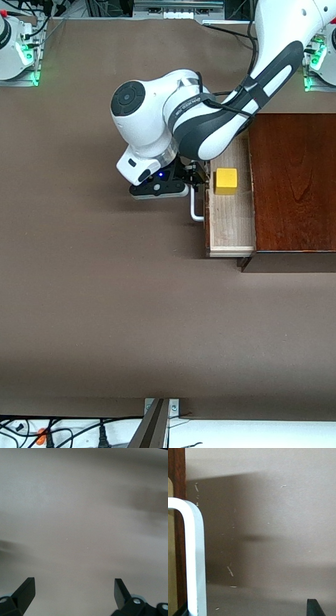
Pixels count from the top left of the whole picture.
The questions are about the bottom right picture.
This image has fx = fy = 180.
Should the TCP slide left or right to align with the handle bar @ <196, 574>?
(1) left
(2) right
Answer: 1
